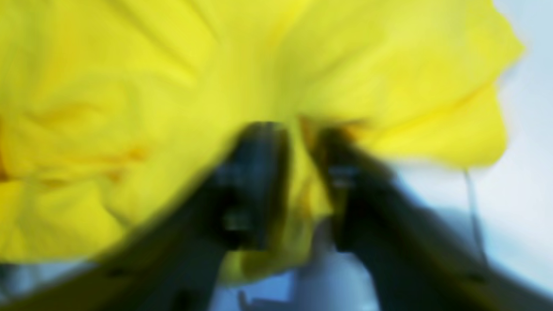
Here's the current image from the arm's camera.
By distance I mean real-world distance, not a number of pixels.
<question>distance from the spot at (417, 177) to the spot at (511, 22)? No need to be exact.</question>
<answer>approximately 7cm</answer>
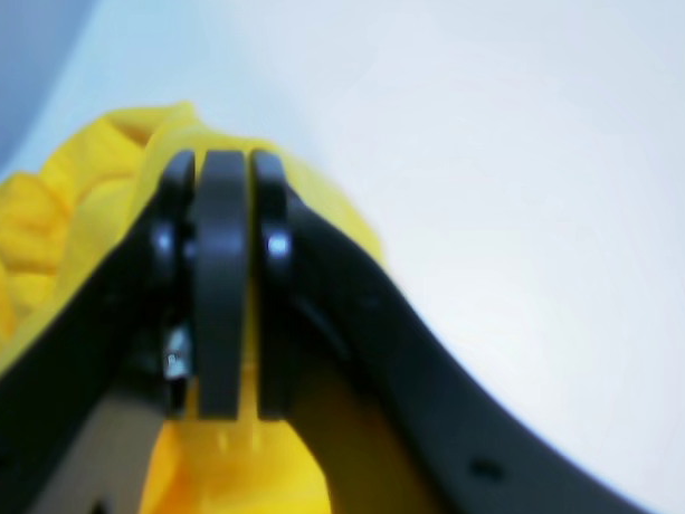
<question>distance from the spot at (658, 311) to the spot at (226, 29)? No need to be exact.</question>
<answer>approximately 25cm</answer>
